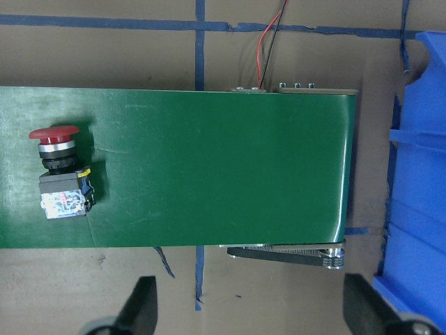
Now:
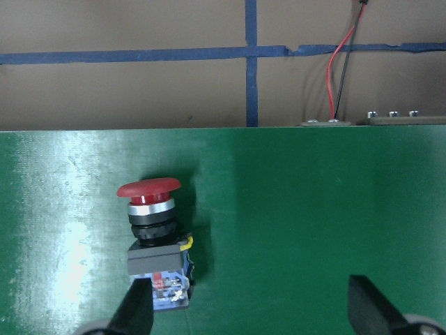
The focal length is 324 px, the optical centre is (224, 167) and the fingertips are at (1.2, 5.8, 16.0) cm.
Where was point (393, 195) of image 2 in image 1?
[284, 149]
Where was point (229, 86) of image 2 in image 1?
[181, 53]
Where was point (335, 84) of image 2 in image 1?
[264, 57]
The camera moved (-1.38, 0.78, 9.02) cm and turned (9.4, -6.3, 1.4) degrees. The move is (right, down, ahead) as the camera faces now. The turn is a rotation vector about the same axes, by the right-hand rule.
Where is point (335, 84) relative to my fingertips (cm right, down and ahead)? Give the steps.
Match in image 1: (264, 57)
Lens distortion: small
Without the rotation = (264, 57) rotated by (-9.4, 6.3, -1.4) degrees = (296, 111)
Shift in x = 296 - 335 = -39 px
Pixels from centre = 296 - 224 = 72 px
Depth = (focal length · move right - pixels from centre · move ahead) / shift = (324 · (-1.38) - 72 · 9.02) / (-39) = (-447.12 - 649.44) / (-39) = -1096.56 / (-39) = 28.1 cm
Right of the camera = (x - centre x) · depth / focal length = (335 - 224) · 28.1 / 324 = 9.6 cm
Down from the camera = (y - centre y) · depth / focal length = (84 - 167) · 28.1 / 324 = -7.2 cm
From the fingertips = (right, down, depth) - fingertips = (9.6, -7.2, 28.1) - (1.2, 5.8, 16.0) = (8.4, -13.0, 12.1) cm
Between the fingers? no
